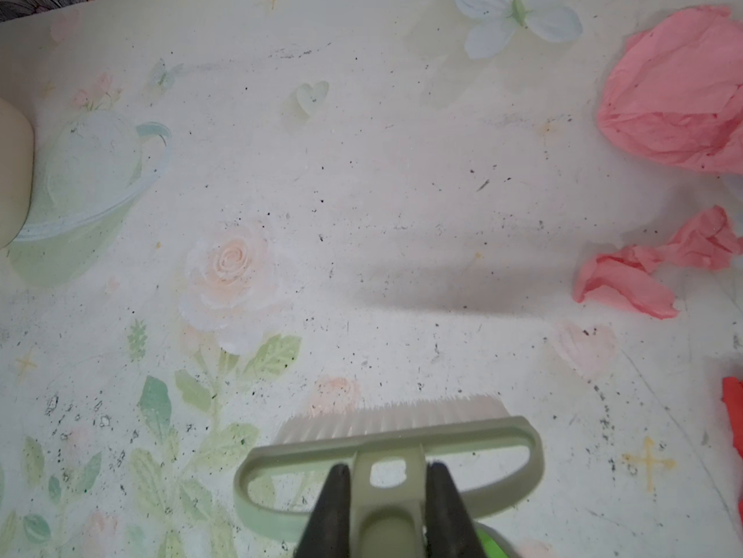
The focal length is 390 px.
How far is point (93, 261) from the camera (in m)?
0.391
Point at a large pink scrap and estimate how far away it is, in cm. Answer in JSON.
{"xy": [702, 105], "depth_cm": 22.4}
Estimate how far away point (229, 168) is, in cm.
36.6
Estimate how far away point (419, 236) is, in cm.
29.3
